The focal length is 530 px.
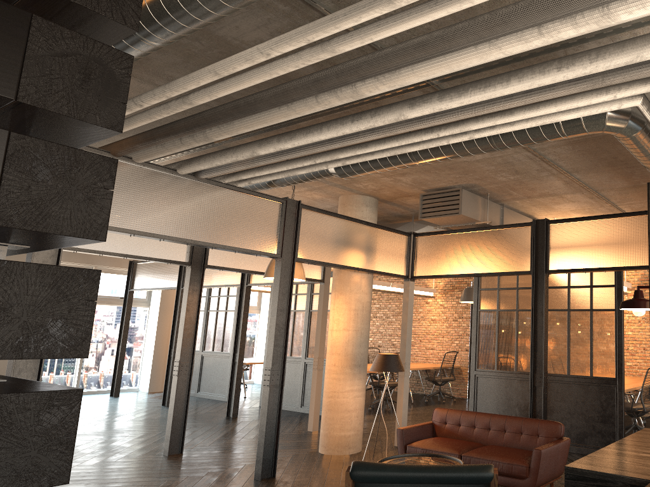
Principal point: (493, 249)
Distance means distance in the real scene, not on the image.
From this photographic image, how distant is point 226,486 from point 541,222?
4061 mm

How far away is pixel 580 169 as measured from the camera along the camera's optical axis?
5.37 meters

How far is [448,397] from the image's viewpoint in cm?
1191

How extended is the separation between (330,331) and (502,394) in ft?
8.07

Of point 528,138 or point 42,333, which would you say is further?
point 528,138

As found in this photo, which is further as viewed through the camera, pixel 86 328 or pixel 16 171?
pixel 86 328

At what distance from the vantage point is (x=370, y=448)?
647cm

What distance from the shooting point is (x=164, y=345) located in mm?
11731

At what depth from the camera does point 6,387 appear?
5.49ft

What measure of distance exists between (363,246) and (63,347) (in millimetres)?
4692

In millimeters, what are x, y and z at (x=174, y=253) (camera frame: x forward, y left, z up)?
(6052, 3640, -59)

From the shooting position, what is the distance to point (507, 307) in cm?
738

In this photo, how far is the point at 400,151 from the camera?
3881mm

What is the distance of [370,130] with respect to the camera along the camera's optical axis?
3518mm

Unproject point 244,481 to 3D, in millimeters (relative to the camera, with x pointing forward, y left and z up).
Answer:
(4925, 2304, -2173)

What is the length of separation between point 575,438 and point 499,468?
2.26m

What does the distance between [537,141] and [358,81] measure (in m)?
1.37

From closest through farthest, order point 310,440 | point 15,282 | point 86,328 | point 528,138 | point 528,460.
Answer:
point 15,282 < point 86,328 < point 528,138 < point 528,460 < point 310,440

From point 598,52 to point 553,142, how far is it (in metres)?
2.12

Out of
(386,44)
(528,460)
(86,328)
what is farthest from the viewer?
(528,460)

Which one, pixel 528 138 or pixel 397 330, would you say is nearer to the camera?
pixel 528 138

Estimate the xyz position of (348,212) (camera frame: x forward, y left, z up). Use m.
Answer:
(6.55, 1.79, 0.45)

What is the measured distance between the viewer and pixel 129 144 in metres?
3.90
